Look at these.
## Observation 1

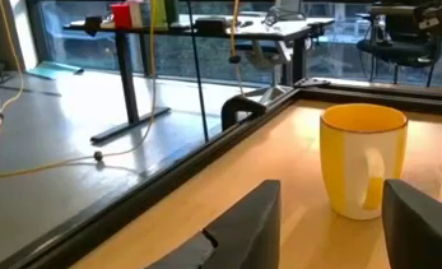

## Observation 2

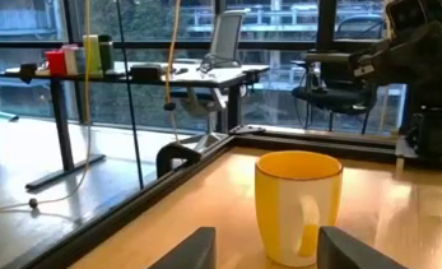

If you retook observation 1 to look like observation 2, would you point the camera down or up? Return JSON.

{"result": "up"}

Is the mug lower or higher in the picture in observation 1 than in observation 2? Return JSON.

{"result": "higher"}

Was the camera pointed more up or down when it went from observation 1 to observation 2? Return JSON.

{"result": "up"}

